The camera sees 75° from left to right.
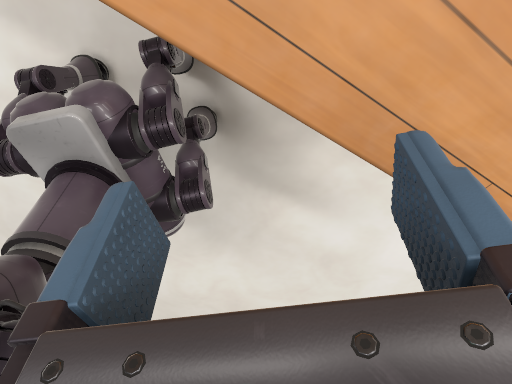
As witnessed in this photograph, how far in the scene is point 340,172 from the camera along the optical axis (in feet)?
5.01

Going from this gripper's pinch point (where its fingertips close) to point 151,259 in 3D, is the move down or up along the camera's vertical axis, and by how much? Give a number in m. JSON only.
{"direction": "down", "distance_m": 0.025}

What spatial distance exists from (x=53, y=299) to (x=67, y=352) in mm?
25

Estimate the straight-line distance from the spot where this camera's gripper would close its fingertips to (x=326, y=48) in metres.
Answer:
0.34

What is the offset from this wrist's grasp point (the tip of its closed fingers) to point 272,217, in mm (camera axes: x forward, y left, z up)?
(1594, -81, -130)

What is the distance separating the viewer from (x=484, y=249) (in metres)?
0.07

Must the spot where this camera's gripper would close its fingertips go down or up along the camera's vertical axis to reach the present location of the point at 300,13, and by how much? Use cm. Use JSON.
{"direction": "up", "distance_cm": 20.9}

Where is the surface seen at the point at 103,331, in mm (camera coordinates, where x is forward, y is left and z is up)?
(71, 32, -30)

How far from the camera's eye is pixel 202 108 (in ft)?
4.13

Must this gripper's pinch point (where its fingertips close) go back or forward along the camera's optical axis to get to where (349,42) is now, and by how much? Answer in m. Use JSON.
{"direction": "forward", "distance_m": 0.278}

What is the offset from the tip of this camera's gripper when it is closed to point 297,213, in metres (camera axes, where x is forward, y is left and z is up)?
(1.573, -0.207, -0.108)

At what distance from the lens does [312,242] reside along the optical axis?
72.91 inches

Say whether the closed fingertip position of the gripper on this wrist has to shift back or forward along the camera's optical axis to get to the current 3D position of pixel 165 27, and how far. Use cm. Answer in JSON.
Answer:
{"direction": "forward", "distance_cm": 26.9}

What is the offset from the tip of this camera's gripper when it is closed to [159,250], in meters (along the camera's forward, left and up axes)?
(0.005, 0.044, -0.022)

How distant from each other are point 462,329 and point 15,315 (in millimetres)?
416

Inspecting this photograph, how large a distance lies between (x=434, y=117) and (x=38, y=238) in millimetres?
687

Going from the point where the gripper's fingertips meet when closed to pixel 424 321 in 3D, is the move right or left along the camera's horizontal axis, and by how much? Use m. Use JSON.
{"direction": "right", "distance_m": 0.025}

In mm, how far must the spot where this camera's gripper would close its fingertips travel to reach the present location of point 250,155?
1349

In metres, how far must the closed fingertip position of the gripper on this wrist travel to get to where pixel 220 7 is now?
0.34

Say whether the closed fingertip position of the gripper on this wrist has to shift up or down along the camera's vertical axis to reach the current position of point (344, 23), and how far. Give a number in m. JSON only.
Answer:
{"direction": "up", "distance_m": 0.201}
